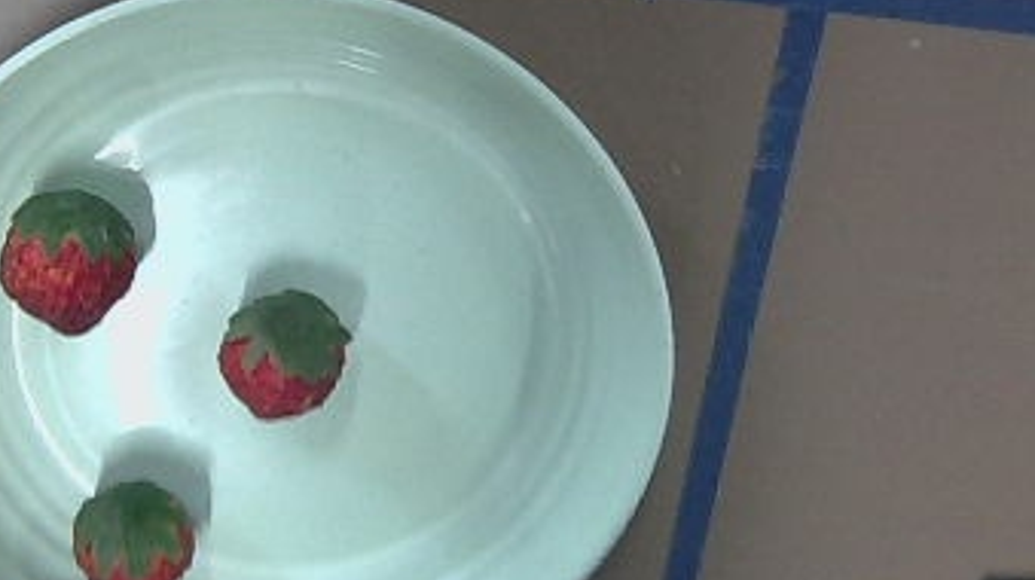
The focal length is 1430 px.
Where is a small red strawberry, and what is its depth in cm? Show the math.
Position in the image: (68, 254)
Endpoints: (34, 317), (99, 199)
Size in pixels = √((99 - 34)² + (317 - 199)²) = 135 px
Physical size ≈ 3.1 cm
Distance = focal length · physical size / size in pixels = 1430 · 3.1 / 135 = 32.8 cm
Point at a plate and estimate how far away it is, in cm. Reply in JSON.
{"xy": [312, 135], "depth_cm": 34.6}
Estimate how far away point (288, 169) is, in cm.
35.0
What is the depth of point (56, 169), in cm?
34.3
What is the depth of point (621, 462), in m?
0.369
